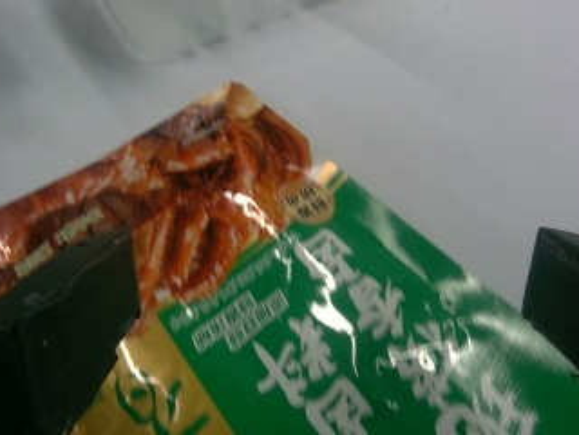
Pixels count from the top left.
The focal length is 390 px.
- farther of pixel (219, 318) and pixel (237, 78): pixel (237, 78)
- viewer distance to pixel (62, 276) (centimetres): 6.7
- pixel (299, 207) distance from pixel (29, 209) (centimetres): 12.8
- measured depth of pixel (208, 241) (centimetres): 16.8
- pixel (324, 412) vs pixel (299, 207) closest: pixel (324, 412)
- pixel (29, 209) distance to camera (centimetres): 18.8
